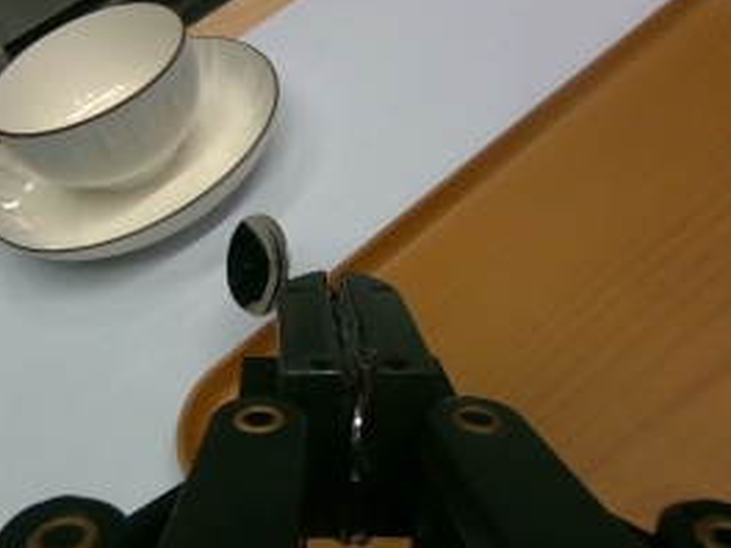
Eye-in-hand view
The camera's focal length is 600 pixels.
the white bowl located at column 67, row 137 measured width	9.9 centimetres
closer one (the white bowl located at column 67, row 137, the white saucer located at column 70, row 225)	The white bowl
